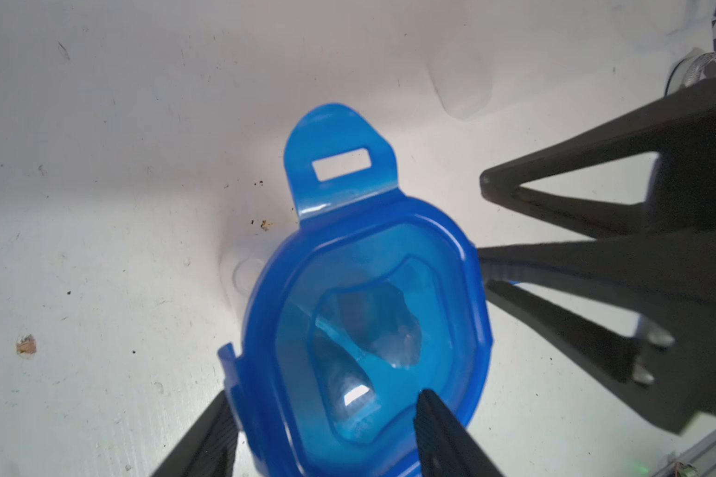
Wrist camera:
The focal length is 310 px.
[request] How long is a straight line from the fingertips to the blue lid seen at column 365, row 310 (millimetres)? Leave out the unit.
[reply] 30
